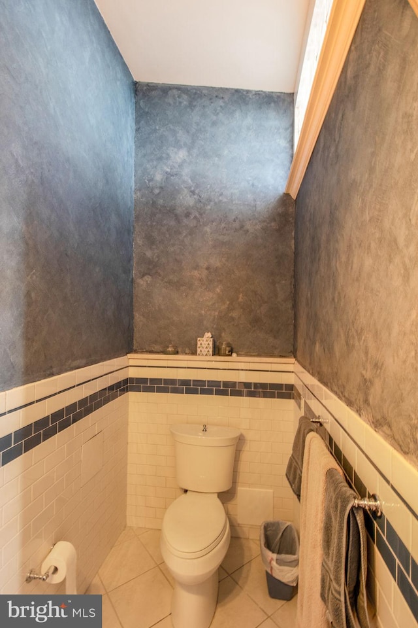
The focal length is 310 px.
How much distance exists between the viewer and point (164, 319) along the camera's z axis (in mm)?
2301

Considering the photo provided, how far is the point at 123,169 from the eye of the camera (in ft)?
6.96

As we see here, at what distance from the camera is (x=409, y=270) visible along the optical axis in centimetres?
63

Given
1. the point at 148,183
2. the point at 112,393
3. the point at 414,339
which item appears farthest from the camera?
the point at 148,183

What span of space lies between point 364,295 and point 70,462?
1.46m

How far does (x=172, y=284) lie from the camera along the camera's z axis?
229 centimetres

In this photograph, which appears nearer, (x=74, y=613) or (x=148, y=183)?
(x=74, y=613)

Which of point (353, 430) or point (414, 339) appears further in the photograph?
point (353, 430)

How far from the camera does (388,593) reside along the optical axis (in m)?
0.69

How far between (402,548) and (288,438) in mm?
1555

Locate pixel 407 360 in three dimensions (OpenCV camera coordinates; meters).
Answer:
(0.40, 0.10, 0.64)

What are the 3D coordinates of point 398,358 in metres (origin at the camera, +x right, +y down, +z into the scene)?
(0.41, 0.10, 0.68)

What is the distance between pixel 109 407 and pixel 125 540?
3.03 ft

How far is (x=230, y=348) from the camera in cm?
222

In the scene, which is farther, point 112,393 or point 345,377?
point 112,393

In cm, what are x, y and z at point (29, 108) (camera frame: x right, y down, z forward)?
(-67, -77, 117)

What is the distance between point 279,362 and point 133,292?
45.7 inches

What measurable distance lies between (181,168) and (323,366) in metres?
1.73

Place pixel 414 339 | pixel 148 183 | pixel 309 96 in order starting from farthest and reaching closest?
pixel 148 183 > pixel 309 96 > pixel 414 339

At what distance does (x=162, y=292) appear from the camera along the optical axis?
2299mm

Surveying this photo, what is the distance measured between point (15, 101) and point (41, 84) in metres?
0.22

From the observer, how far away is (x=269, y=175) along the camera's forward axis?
2252 mm

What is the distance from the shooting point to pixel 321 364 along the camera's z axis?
139 cm
